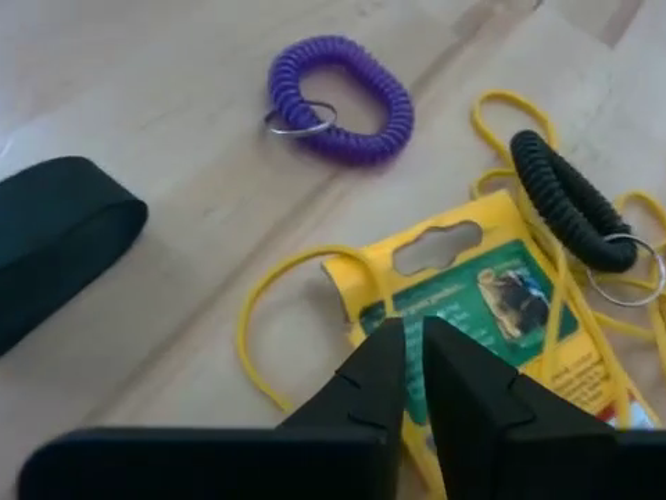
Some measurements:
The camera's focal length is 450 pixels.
In this image, the depth of the yellow-and-green flat box near (496, 313) is roughly 12.5 centimetres.
The surface at (476, 347) has a depth from the camera of 8.5 centimetres.
Seen from the camera, the surface at (419, 253) lies at a depth of 12.8 centimetres.
The z-distance from the camera to the surface at (265, 427) is 11.3 centimetres.
The actual distance between the surface at (265, 427) and the yellow-and-green flat box near (496, 313) is close to 6.9 centimetres.
